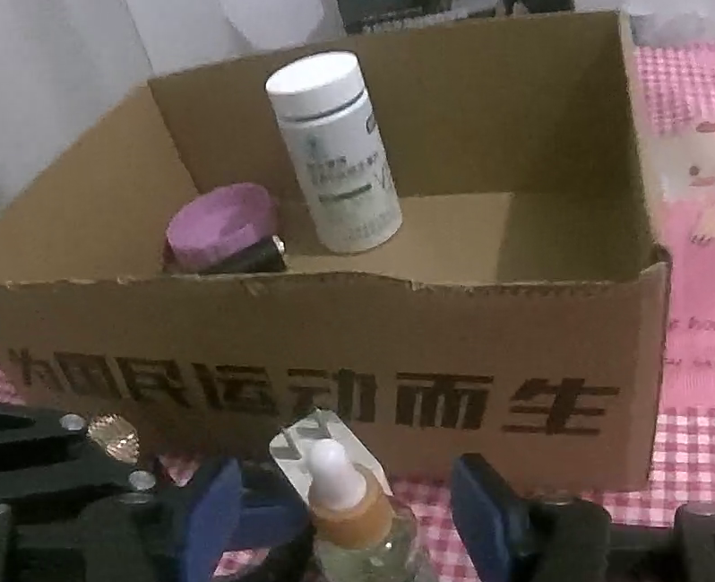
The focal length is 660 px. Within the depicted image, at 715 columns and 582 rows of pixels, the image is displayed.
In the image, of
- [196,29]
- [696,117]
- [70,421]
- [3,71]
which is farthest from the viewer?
[196,29]

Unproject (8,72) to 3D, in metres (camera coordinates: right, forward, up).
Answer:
(-0.705, 1.196, 0.450)

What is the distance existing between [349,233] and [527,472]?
0.620 feet

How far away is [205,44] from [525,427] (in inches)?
58.08

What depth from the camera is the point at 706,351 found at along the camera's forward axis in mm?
266

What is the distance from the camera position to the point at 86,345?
0.258 metres

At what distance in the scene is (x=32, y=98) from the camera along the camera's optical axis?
125.9 cm

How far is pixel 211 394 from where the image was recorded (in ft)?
0.836

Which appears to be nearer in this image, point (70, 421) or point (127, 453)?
point (70, 421)

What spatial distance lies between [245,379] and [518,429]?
98 millimetres

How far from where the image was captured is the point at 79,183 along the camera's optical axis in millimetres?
362

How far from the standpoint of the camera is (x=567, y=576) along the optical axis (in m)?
0.073

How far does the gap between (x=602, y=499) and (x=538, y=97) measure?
0.223 metres

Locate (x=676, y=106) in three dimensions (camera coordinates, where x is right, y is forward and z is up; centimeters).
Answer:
(21.9, 41.9, 12.8)

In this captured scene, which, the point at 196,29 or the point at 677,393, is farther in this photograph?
the point at 196,29

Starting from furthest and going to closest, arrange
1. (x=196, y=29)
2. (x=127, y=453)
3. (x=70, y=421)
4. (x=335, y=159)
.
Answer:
1. (x=196, y=29)
2. (x=335, y=159)
3. (x=127, y=453)
4. (x=70, y=421)

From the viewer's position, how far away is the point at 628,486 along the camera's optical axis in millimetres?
224

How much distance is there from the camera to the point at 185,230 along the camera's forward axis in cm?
42.9

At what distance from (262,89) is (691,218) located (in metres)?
0.264

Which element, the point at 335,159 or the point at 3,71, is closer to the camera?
the point at 335,159

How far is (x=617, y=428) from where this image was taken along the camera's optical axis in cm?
20.2

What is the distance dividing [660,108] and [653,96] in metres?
0.019

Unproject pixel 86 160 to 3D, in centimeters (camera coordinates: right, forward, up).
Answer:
(-15.7, 36.9, 7.7)
